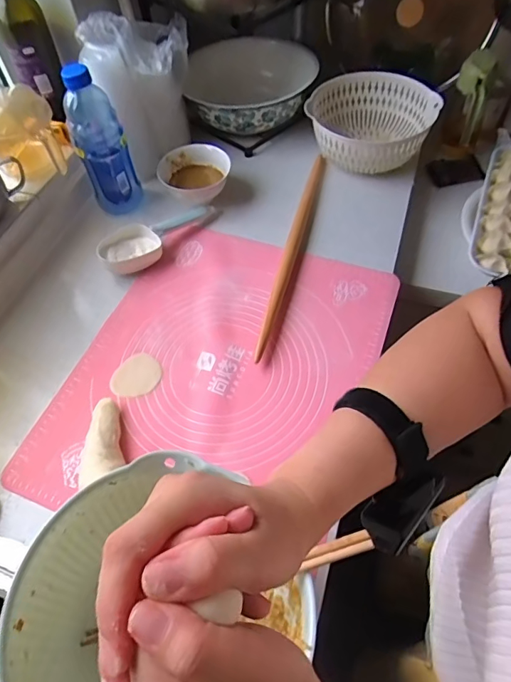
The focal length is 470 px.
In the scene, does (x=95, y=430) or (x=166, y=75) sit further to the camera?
(x=166, y=75)

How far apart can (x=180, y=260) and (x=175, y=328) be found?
0.133 meters

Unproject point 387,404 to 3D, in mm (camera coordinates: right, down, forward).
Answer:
(89, 43, 315)

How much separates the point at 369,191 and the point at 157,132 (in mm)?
419

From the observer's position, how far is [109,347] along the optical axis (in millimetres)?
689

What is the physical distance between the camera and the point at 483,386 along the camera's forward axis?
33.8 centimetres

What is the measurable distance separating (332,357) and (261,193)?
1.344 feet

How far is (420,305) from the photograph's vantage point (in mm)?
806

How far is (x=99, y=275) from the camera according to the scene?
35.94 inches

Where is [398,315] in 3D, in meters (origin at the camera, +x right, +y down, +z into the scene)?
(0.253, -0.046, 0.822)

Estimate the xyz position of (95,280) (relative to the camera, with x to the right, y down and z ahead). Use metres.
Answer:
(-0.316, -0.119, 0.910)

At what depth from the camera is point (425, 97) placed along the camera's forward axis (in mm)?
851

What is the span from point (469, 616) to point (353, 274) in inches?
20.03

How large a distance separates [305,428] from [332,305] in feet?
0.681

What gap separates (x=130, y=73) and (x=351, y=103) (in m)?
0.448

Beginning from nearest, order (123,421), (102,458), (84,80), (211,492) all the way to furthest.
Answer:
(211,492)
(102,458)
(123,421)
(84,80)

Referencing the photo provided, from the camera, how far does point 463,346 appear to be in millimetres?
335

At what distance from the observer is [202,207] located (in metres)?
0.815

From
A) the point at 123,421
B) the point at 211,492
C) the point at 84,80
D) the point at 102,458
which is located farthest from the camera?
the point at 84,80

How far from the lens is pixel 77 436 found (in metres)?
0.616

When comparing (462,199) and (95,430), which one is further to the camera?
(462,199)

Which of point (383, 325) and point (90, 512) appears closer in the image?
point (90, 512)

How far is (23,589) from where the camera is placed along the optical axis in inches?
16.16
